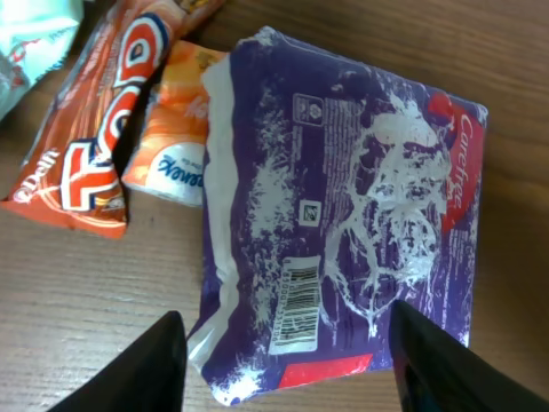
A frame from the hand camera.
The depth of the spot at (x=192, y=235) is 192 mm.
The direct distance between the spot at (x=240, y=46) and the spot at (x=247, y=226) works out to 60 mm.
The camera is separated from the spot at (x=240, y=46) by 123 mm.
